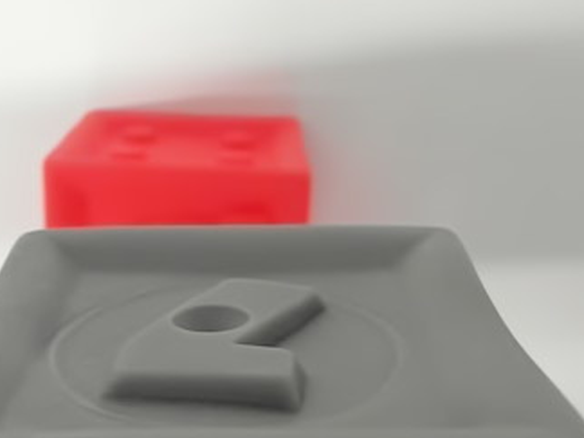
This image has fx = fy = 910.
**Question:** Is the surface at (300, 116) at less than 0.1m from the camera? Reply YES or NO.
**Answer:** NO

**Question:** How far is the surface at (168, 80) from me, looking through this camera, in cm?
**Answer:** 22.8cm.

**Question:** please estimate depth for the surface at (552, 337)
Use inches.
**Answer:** Its depth is about 9.9in.

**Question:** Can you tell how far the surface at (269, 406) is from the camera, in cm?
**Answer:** Estimated at 7.8cm.

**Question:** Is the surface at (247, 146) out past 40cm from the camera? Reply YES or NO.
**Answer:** NO

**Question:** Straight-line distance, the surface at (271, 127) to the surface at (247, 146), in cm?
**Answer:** Straight line: 1.3cm.

